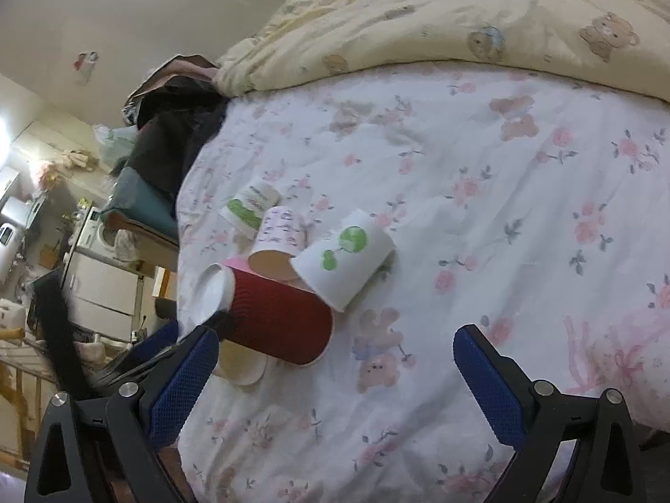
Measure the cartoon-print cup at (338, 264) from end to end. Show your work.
Physical size ≈ 7.9 cm
Edges: (313, 290), (377, 225)
Apparent size = sqrt((377 - 313)^2 + (290 - 225)^2) = 91 px
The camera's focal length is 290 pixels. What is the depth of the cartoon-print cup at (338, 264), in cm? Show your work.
Depth = focal length * physical size / apparent size = 290 * 7.9 / 91 = 25.2 cm
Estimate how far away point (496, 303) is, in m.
0.193
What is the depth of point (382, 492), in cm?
17.1
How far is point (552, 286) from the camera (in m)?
0.166
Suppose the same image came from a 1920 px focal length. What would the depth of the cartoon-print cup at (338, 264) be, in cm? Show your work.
Depth = focal length * physical size / apparent size = 1920 * 7.9 / 91 = 166.7 cm
